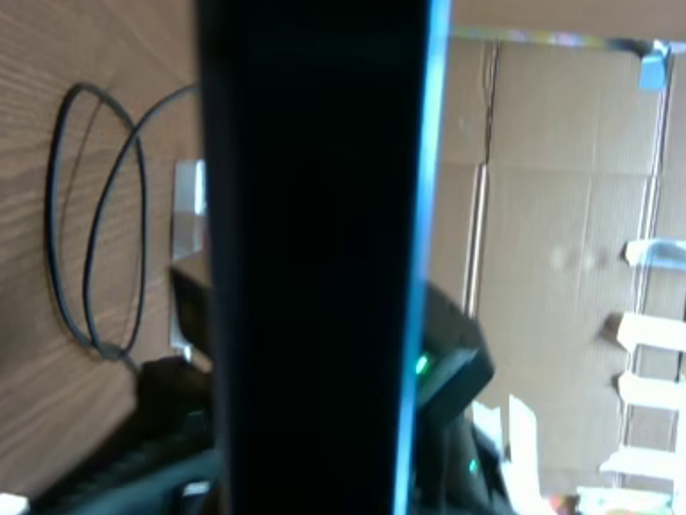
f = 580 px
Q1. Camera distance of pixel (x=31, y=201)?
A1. Approximately 0.303m

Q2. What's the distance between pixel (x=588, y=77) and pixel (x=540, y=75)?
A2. Approximately 0.083m

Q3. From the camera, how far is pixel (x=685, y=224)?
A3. Approximately 1.040m

